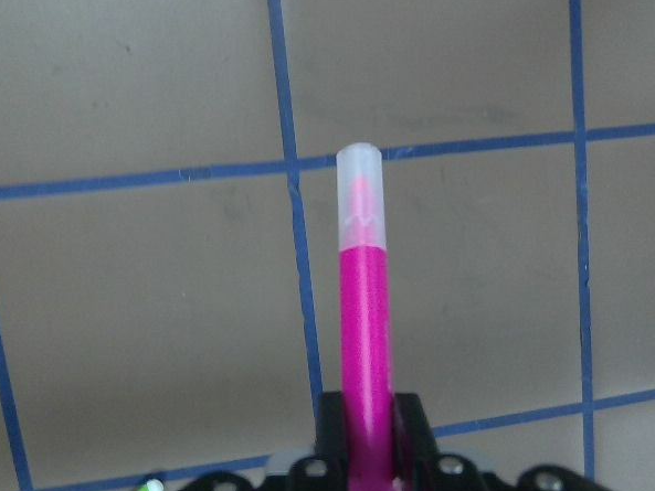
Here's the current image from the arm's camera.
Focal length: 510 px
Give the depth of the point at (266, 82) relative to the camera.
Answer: Measured from the camera, the point at (266, 82) is 39.1 centimeters away.
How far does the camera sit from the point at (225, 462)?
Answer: Along the camera's viewing axis, the point at (225, 462) is 43.1 centimeters out.
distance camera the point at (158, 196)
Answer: The picture puts the point at (158, 196) at a depth of 39.4 centimeters.
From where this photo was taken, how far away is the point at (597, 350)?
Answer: The scene depth at the point at (597, 350) is 45.5 centimeters.
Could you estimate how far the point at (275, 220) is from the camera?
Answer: The camera's distance to the point at (275, 220) comes out to 40.7 centimeters.
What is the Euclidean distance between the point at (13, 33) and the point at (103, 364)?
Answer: A straight line from the point at (13, 33) to the point at (103, 364) would be 25.5 centimeters long.
